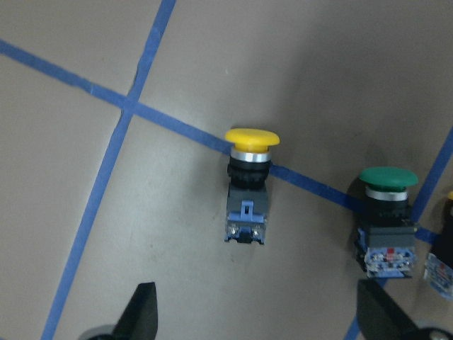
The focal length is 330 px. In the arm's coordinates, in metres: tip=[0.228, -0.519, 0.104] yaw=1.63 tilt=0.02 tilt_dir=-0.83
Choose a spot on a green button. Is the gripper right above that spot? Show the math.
Green button: at (383, 178)
Going straight down, the gripper lands at: (248, 237)
Offset right in the picture ≈ 0.095 m
Offset up in the picture ≈ 0.041 m
Picture right, in the arm's axes = (cos(yaw), sin(yaw)) = (cos(1.63), sin(1.63)) = (-0.059, 0.998)
Picture up, in the arm's axes = (-sin(yaw), cos(yaw)) = (-0.998, -0.059)
Move = offset right * picture right + offset up * picture up = 0.095 * (-0.059, 0.998) + 0.041 * (-0.998, -0.059) = (-0.047, 0.092) m
New position = tip + move = (0.228, -0.519) + (-0.047, 0.092) = (0.181, -0.427) m
Distance to move = sqrt((-0.047)^2 + 0.092^2) = 0.103 m
Lined up (within 0.02 m)? 0.103 >= 0.02, so no
